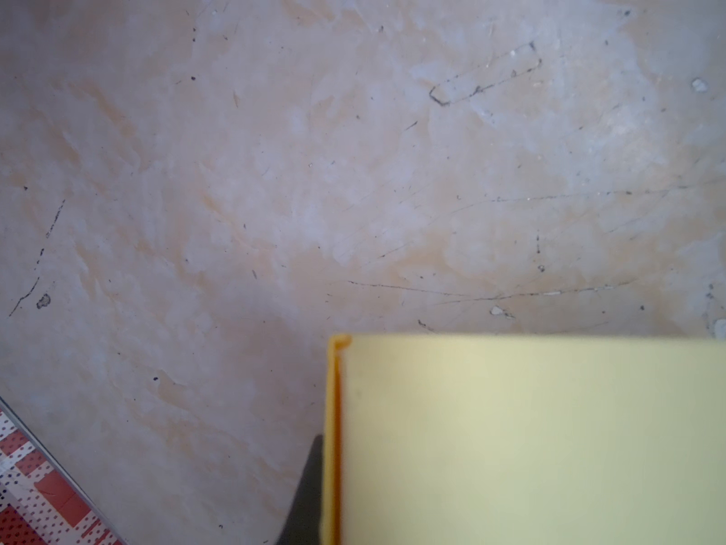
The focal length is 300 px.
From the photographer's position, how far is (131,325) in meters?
0.26

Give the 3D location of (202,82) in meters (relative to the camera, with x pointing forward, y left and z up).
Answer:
(0.198, 0.108, 0.118)

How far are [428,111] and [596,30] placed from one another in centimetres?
8.6

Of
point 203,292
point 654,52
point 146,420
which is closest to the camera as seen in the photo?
point 654,52

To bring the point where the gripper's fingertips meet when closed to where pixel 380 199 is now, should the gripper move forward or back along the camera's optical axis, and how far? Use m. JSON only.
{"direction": "forward", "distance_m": 0.104}

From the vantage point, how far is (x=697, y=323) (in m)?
0.19

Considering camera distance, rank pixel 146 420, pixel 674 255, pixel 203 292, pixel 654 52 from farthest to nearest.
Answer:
pixel 146 420
pixel 203 292
pixel 674 255
pixel 654 52

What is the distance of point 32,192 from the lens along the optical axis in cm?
24.2

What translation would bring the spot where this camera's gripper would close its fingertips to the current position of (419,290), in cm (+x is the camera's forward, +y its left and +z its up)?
(11.4, -4.4, 3.9)

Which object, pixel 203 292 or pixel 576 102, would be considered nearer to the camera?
pixel 576 102

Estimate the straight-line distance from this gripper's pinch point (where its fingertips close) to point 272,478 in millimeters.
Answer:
229

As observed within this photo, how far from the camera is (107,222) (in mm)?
237

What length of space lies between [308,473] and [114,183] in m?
0.26

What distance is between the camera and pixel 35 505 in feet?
1.11

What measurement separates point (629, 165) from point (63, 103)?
379 mm

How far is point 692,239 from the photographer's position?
177 mm

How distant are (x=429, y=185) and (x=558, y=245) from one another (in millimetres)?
83

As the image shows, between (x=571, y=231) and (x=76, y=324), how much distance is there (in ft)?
1.31

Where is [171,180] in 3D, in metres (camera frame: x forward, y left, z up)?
(0.219, 0.142, 0.064)

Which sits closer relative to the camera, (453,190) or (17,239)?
(453,190)

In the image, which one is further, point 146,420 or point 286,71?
point 146,420

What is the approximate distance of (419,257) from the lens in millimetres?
203

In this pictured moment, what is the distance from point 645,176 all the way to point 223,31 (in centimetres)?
25.9

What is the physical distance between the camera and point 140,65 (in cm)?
20.2

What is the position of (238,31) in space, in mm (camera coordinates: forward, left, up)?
(187, 78, 141)

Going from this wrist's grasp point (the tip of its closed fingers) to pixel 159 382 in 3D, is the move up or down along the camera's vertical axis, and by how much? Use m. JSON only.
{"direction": "down", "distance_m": 0.043}

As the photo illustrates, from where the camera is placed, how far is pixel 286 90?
19.1 centimetres
